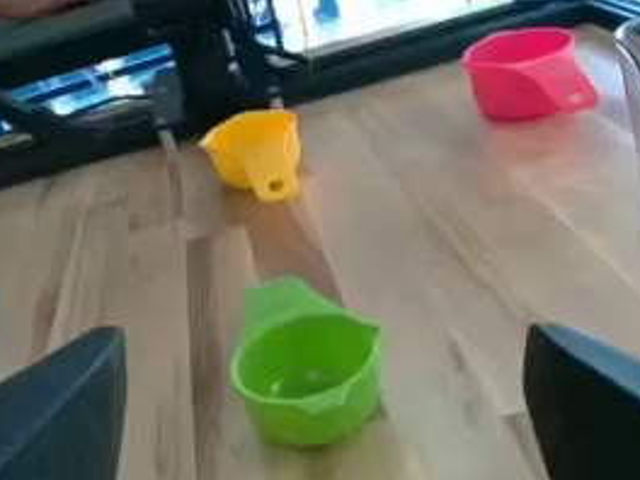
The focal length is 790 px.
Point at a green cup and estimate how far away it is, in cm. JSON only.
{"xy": [306, 355], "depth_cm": 37.7}
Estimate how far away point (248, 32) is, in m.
0.730
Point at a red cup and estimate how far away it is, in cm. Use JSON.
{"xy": [532, 83], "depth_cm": 57.2}
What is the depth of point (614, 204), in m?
0.454
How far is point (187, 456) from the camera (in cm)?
35.8
